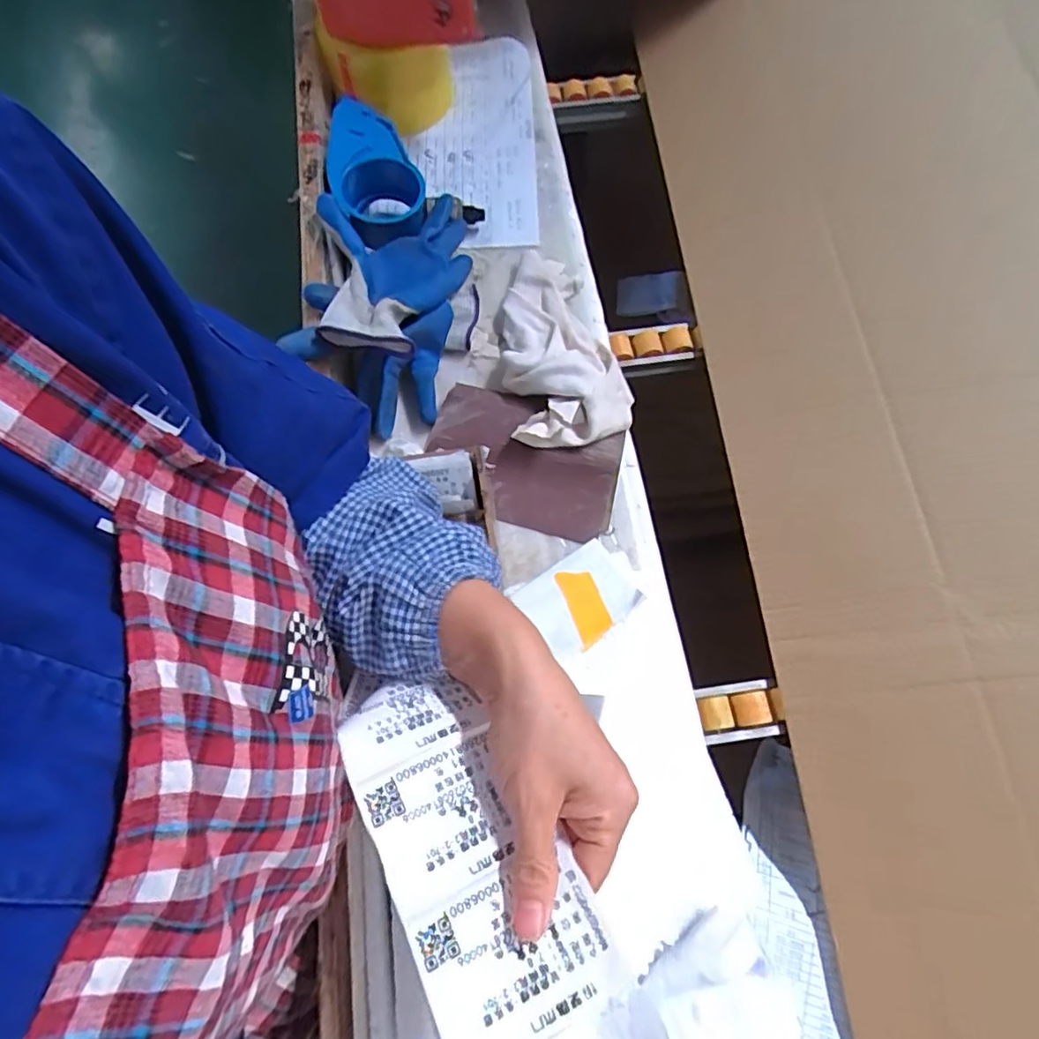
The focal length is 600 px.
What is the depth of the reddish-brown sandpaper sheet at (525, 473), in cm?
50.2
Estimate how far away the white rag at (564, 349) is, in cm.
52.3
